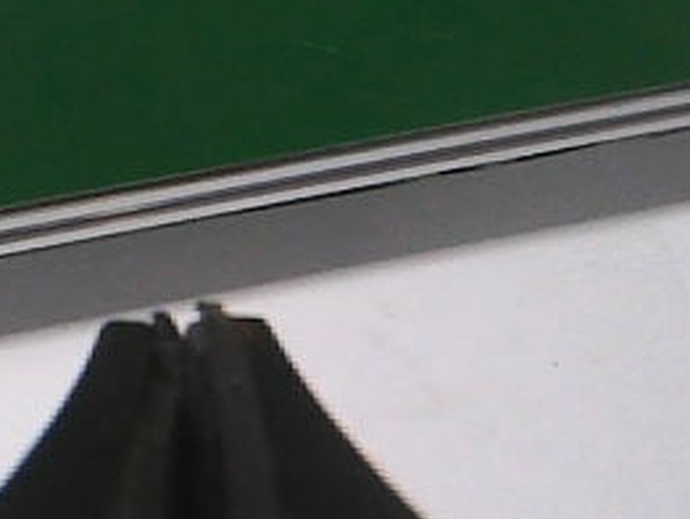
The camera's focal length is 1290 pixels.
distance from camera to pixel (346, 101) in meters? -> 0.334 m
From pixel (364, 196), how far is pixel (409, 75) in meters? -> 0.070 m
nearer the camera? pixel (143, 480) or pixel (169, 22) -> pixel (143, 480)
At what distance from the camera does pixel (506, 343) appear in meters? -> 0.388 m
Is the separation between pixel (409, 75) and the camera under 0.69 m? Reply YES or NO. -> YES
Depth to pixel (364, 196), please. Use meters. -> 0.403 m
